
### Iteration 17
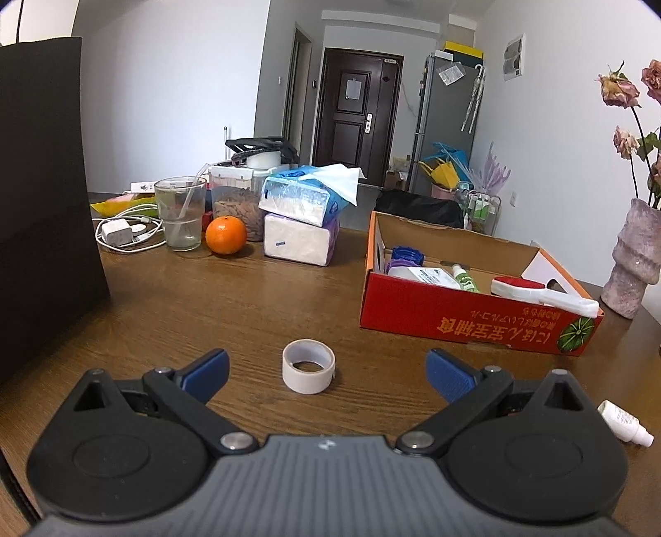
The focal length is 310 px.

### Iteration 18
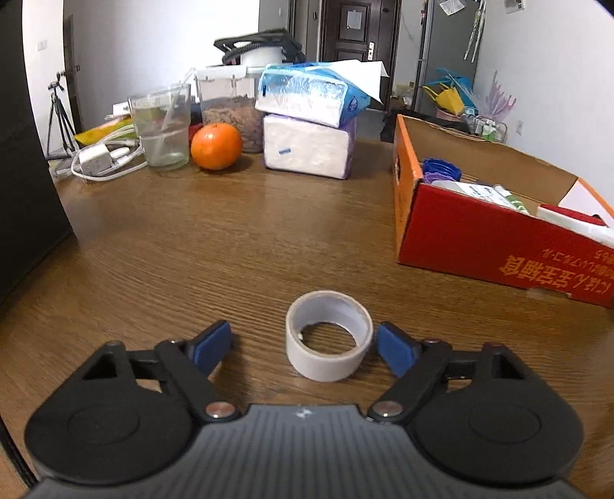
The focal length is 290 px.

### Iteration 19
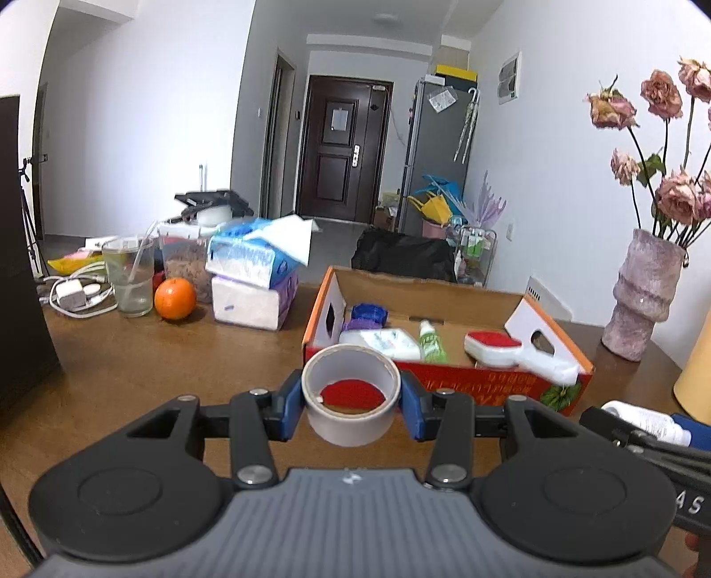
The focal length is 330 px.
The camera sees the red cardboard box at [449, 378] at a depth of 1 foot.

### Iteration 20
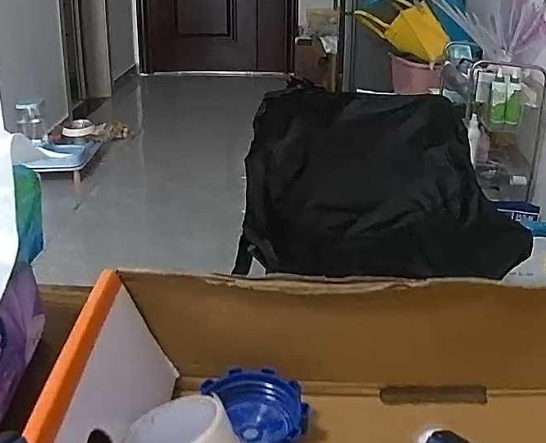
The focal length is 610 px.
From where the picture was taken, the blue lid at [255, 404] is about 1 foot away.
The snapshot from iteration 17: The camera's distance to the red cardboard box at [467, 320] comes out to 1 foot.
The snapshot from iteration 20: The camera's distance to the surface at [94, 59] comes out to 12 feet.
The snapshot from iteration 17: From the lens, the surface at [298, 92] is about 12 feet away.
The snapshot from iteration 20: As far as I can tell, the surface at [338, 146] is 4 feet from the camera.
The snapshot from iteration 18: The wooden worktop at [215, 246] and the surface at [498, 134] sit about 7 feet from each other.
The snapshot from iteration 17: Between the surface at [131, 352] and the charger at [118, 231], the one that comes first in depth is the surface at [131, 352].
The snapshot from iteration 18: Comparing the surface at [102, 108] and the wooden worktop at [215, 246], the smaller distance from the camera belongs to the wooden worktop at [215, 246].
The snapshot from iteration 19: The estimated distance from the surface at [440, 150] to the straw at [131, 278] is 10 feet.
